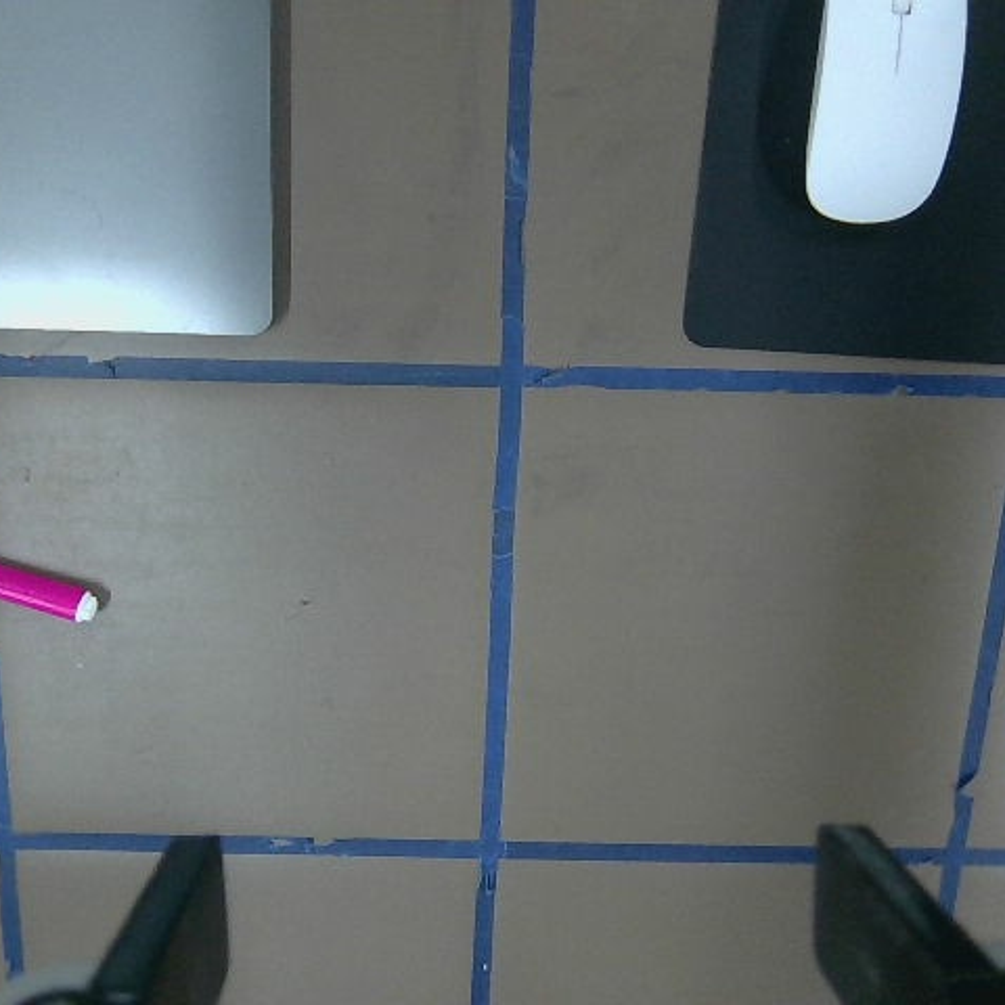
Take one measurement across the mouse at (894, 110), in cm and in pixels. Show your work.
Physical size ≈ 5.9 cm
Opposite edges: (814, 101), (955, 117)
Size in the image = √((955 - 814)² + (117 - 101)²) = 142 px
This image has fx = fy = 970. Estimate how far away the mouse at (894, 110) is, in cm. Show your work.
Distance from the camera = focal length · physical size / size in the image = 970 · 5.9 / 142 = 40.3 cm
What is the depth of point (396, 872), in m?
0.496
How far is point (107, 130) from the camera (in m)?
0.408
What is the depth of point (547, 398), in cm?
44.0
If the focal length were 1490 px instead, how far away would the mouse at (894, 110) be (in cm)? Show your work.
Distance from the camera = focal length · physical size / size in the image = 1490 · 5.9 / 142 = 61.9 cm
